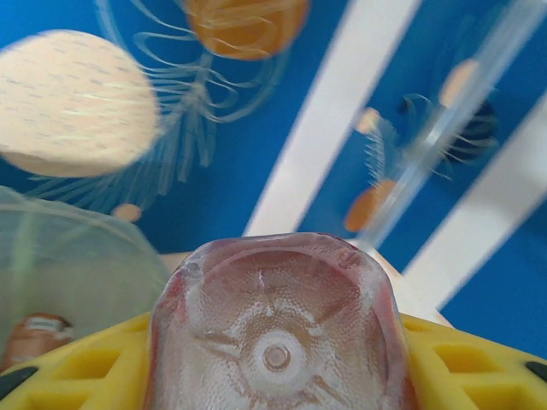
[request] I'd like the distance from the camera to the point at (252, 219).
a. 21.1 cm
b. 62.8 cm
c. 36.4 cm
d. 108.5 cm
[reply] b. 62.8 cm
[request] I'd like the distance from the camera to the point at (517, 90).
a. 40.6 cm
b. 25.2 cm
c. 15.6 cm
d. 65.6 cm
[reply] d. 65.6 cm
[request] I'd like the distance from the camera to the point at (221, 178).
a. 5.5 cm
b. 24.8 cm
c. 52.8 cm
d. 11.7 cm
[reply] c. 52.8 cm
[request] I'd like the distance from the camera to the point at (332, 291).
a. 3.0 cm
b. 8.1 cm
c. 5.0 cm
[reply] b. 8.1 cm
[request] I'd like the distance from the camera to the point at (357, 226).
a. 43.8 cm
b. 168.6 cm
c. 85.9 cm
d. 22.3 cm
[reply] c. 85.9 cm
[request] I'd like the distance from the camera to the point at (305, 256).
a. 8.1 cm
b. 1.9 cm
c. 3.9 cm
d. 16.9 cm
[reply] a. 8.1 cm
